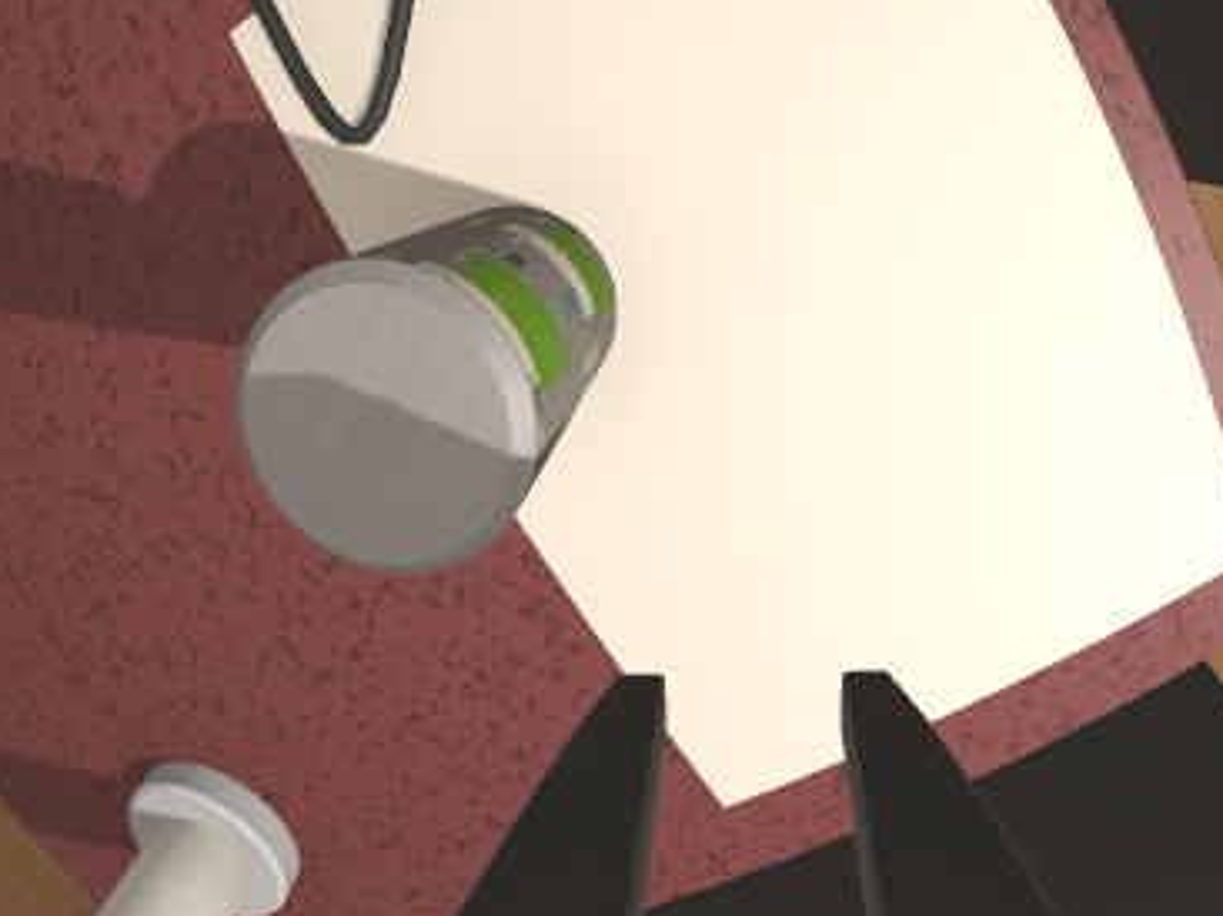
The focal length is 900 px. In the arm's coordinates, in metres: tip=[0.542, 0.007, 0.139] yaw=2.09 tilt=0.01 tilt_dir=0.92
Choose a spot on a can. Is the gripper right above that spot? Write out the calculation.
Can: pixel (426, 386)
Going straight down, the gripper lands at: (749, 422)
Gap right in the picture ≈ -0.060 m
Gap up in the picture ≈ 0.049 m
Picture right, in the arm's axes = (cos(yaw), sin(yaw)) = (cos(2.09), sin(2.09)) = (-0.496, 0.868)
Picture up, in the arm's axes = (-sin(yaw), cos(yaw)) = (-0.868, -0.496)
Move = gap right × picture right + gap up × picture up = -0.060 × (-0.496, 0.868) + 0.049 × (-0.868, -0.496) = (-0.013, -0.076) m
New position = tip + move = (0.542, 0.007) + (-0.013, -0.076) = (0.529, -0.069) m
Distance to move = √((-0.013)² + (-0.076)²) = 0.077 m
Lined up (within 0.02 m)? 0.077 ≥ 0.02, so no
